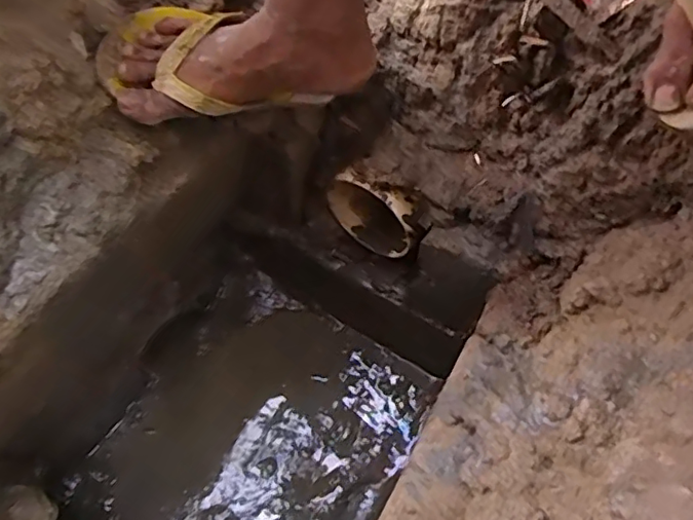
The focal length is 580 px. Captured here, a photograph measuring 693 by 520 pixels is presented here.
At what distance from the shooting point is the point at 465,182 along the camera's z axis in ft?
1.765

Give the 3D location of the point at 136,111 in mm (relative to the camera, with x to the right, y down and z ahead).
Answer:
(-180, -127, 496)

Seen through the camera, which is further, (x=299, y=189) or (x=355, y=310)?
(x=355, y=310)

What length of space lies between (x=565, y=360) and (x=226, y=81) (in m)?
0.356

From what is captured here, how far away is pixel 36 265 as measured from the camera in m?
0.468

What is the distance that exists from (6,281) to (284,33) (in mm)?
297

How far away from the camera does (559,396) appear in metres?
0.403

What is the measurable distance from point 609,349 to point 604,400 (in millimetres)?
41

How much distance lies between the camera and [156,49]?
510mm

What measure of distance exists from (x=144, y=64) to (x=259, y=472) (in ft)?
1.635

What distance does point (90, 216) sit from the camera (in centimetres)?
49.0

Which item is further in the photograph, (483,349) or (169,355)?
(169,355)

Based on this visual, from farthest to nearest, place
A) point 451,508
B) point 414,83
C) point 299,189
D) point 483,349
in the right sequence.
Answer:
point 299,189, point 414,83, point 483,349, point 451,508

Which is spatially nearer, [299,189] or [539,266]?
[539,266]

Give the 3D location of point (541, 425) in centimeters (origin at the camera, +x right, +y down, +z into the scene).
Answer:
(13.5, 11.5, 40.0)

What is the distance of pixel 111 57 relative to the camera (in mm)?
501

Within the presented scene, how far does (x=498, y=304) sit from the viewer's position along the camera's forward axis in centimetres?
51.3

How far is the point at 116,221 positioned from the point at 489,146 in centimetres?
33.7

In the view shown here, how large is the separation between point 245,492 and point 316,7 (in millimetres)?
558

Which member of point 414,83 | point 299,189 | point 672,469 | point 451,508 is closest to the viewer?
point 672,469

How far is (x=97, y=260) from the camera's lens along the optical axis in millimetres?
500

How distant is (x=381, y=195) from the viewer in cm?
57.6

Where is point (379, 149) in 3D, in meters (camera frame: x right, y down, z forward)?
(0.032, -0.108, 0.569)
